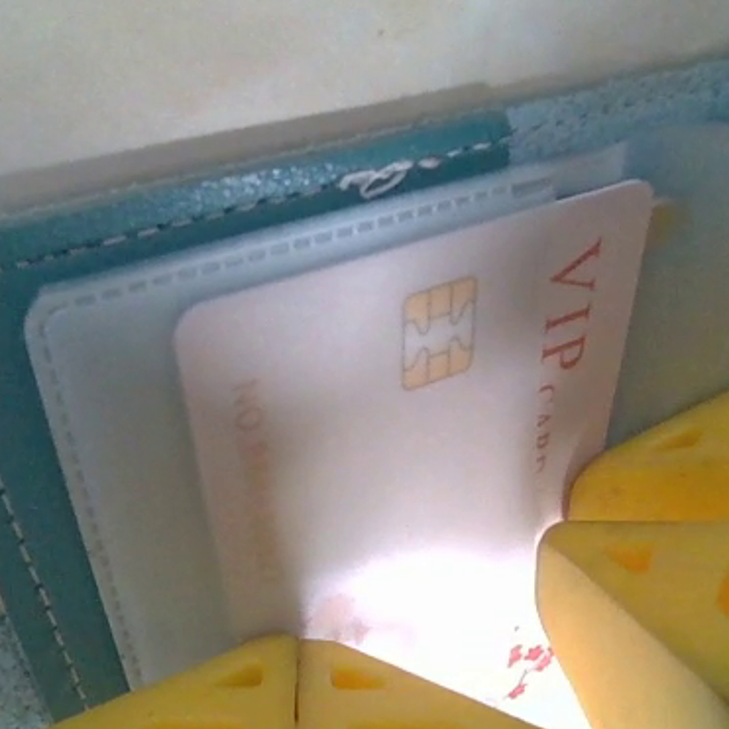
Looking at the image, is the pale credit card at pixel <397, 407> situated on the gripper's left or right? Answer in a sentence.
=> In the photo, the pale credit card at pixel <397, 407> is found to the right of the gripper.
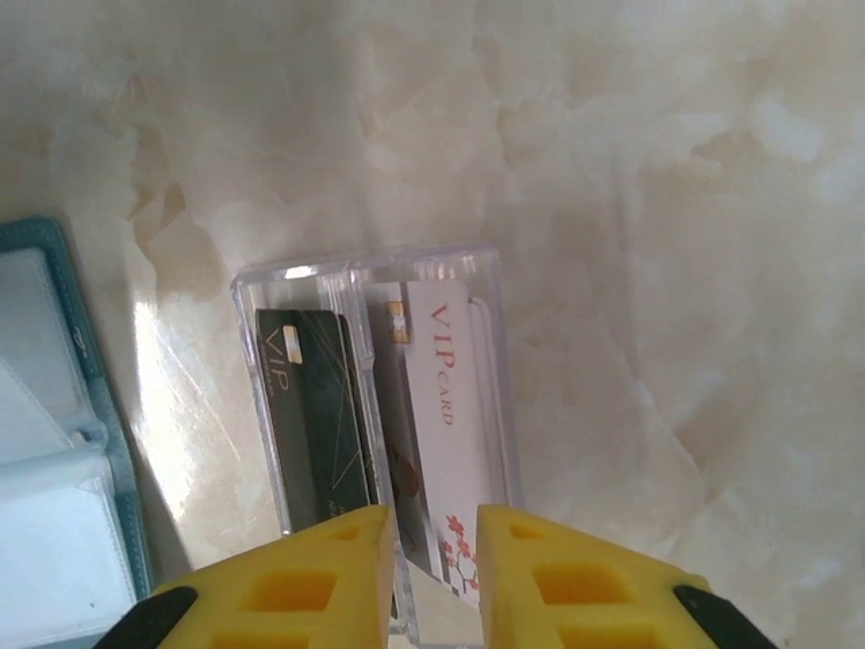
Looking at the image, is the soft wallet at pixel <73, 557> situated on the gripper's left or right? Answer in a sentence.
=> In the photo, the soft wallet at pixel <73, 557> is found to the left of the gripper.
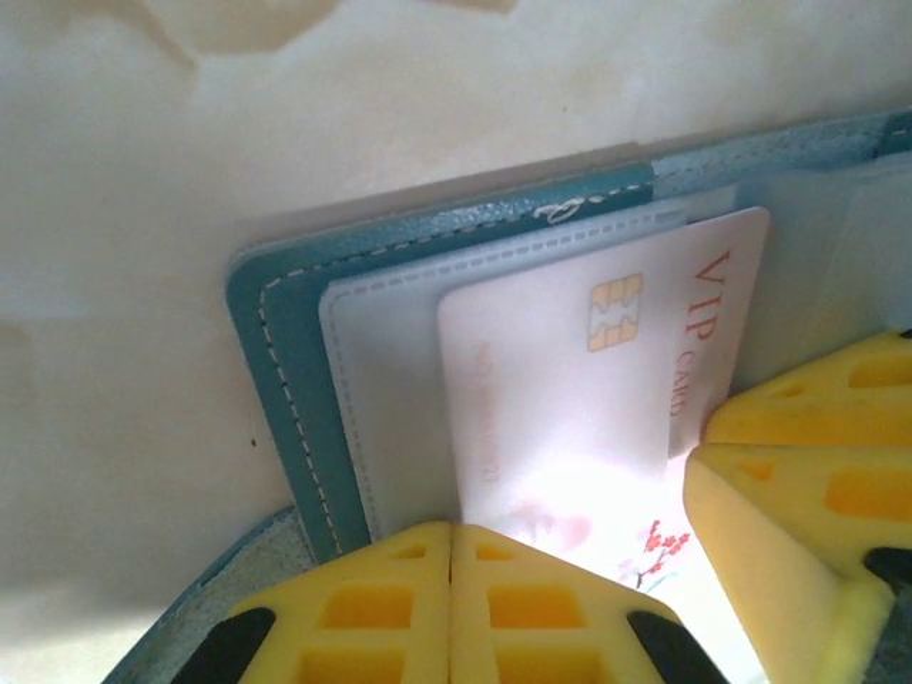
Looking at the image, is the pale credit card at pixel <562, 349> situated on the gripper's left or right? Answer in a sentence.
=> In the photo, the pale credit card at pixel <562, 349> is found to the right of the gripper.
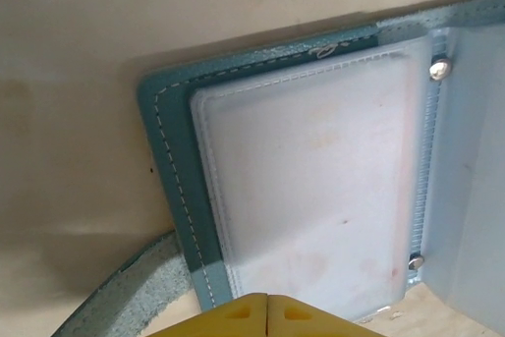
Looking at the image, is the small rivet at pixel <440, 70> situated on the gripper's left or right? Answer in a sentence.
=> In the photo, the small rivet at pixel <440, 70> is found to the right of the gripper.
